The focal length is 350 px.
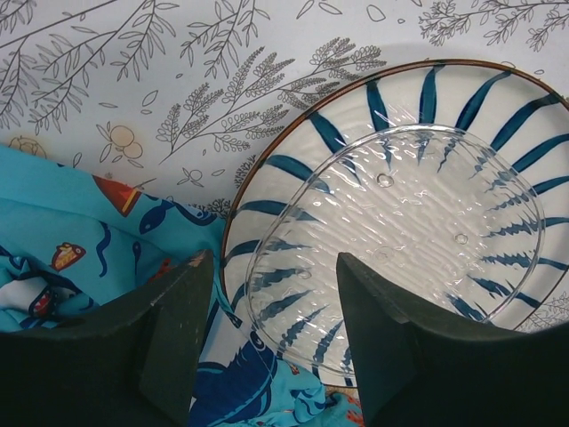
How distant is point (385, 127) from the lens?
16.1 cm

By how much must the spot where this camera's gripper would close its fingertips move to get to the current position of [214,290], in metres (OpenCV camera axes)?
(-0.029, 0.018, 0.020)

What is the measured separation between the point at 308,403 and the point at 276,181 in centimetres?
14.4

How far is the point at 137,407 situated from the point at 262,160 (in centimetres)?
10.3

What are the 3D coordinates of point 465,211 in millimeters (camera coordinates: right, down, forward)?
(103, -3, 189)

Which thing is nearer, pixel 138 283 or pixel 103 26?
pixel 103 26

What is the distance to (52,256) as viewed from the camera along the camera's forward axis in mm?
144

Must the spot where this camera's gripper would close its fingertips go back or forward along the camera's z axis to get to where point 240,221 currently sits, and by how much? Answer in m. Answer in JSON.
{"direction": "forward", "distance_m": 0.019}

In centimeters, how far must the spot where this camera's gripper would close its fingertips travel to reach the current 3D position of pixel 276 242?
3.4

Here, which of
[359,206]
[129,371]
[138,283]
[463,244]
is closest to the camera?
[129,371]

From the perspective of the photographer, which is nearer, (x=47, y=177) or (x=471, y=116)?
(x=47, y=177)

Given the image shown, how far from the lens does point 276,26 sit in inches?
5.68

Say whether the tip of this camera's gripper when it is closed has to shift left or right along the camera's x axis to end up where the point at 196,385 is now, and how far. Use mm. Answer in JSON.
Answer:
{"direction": "left", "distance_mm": 33}

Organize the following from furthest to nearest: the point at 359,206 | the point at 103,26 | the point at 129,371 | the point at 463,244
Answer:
the point at 463,244, the point at 359,206, the point at 103,26, the point at 129,371

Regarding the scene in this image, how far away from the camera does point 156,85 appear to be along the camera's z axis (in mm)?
149

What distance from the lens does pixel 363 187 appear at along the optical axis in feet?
0.575

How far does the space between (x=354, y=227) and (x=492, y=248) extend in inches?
3.48

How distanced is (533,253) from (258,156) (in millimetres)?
176

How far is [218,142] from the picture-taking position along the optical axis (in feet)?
0.536

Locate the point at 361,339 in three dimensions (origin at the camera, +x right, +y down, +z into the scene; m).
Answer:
(0.025, 0.037, 0.105)

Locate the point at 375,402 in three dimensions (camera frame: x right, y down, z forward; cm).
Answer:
(2.5, 4.8, 9.0)

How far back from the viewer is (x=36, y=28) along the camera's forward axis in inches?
5.28

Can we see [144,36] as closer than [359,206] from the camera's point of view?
Yes

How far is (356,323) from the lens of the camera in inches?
4.32

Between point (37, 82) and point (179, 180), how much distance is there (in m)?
0.069

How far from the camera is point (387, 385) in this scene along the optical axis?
81mm
